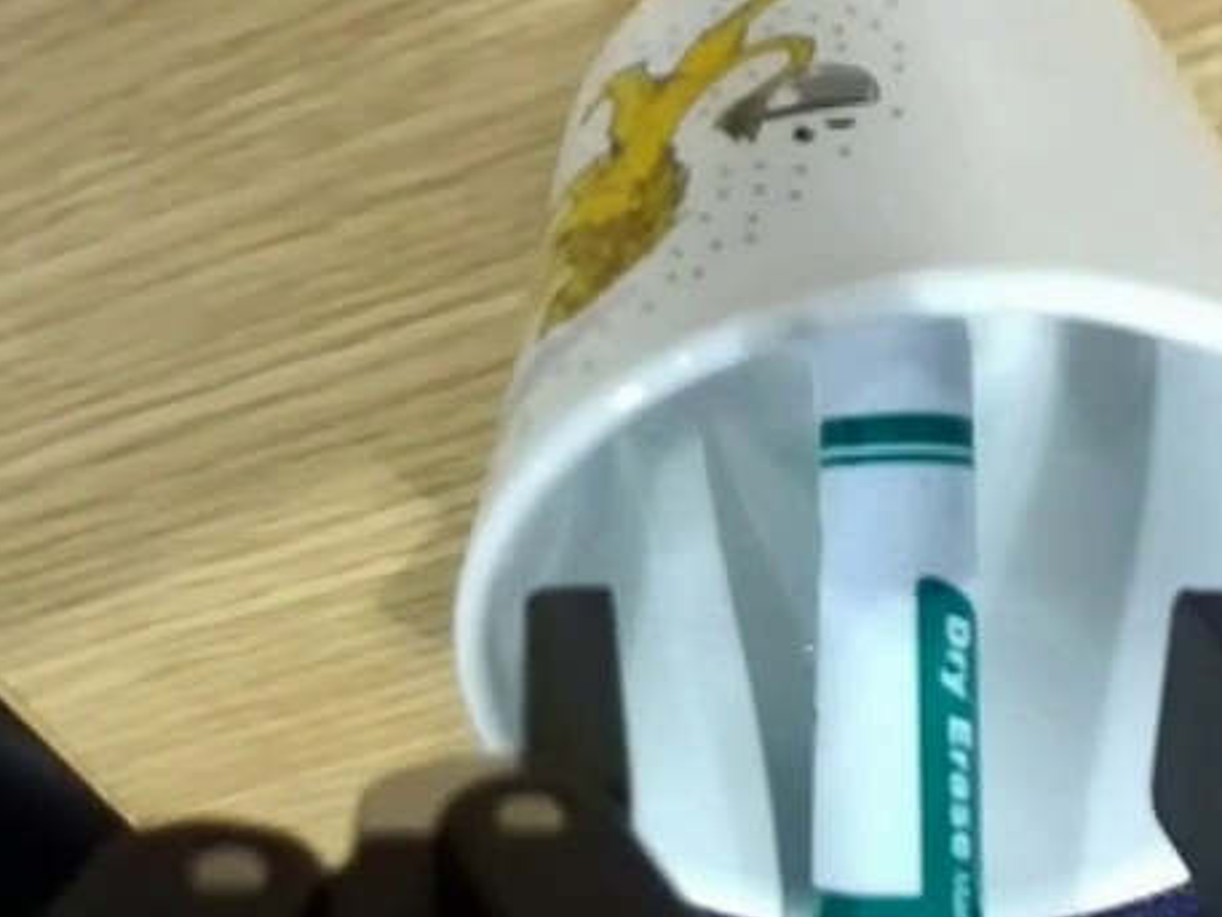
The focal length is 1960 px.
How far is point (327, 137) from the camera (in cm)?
25.6
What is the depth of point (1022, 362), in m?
0.247
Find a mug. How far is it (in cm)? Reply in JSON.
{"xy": [993, 145], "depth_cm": 17.9}
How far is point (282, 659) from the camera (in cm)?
32.8
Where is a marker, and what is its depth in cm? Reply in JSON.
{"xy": [873, 768], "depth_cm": 21.3}
